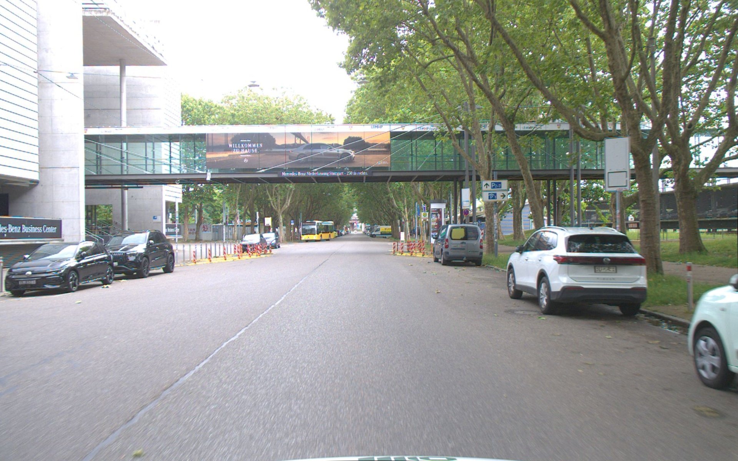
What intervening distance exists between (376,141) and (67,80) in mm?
18277

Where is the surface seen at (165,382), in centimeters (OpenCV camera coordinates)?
(-215, 153, 637)

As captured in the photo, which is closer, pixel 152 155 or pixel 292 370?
pixel 292 370

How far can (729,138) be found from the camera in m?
26.6

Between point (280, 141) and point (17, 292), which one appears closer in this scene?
point (17, 292)

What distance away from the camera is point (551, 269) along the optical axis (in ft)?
38.3

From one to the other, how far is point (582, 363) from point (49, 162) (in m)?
34.5

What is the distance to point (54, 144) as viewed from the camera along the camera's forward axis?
3452 cm

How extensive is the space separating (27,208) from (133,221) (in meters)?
14.4

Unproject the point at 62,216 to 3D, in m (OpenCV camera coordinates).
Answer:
(-17.39, -0.56, 34.54)

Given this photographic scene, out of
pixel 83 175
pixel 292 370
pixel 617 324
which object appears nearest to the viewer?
pixel 292 370

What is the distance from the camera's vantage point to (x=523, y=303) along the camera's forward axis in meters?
13.5

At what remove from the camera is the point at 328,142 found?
40.4m

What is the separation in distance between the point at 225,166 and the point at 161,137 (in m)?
6.33

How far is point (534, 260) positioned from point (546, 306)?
126cm

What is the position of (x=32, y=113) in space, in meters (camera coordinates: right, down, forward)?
(-17.30, -5.45, 31.37)

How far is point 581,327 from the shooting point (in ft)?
33.6

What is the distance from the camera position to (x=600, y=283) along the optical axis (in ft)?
36.5

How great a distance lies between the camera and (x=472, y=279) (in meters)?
20.0

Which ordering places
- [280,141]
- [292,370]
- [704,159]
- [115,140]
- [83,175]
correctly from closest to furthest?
[292,370], [704,159], [83,175], [280,141], [115,140]

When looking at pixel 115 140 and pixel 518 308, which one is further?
pixel 115 140

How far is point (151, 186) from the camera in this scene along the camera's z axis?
4888 cm

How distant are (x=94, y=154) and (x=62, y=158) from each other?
5673 mm
